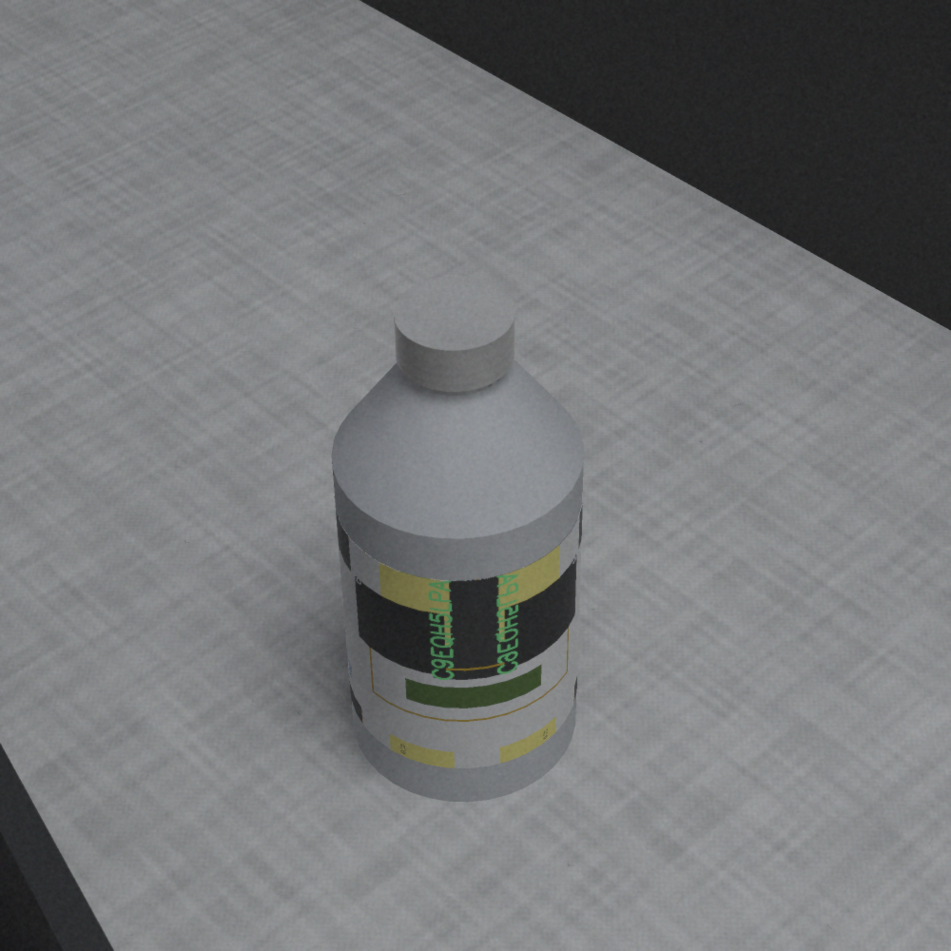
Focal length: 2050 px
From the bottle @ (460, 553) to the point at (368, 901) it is one hundred eight millimetres.
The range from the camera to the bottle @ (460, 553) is five hundred fifteen millimetres.
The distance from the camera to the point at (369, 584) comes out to five hundred thirty-six millimetres.
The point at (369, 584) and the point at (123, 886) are one hundred twelve millimetres apart.
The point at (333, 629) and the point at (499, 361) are one hundred fifty-eight millimetres apart.
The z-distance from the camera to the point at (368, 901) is five hundred fifty-seven millimetres.
